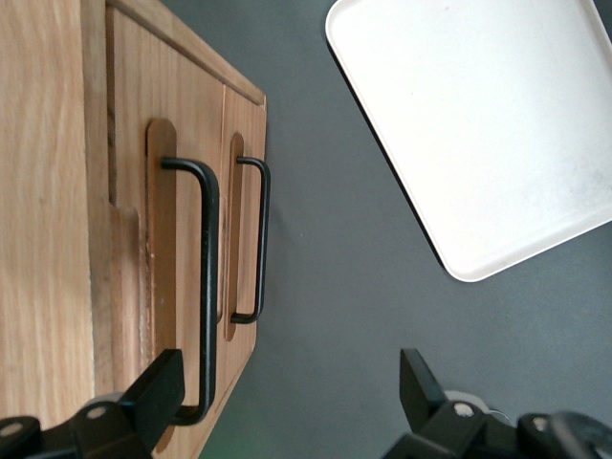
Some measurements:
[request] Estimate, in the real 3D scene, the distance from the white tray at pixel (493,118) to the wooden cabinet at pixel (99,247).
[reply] about 44.7 centimeters
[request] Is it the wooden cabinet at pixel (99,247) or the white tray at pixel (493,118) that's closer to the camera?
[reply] the wooden cabinet
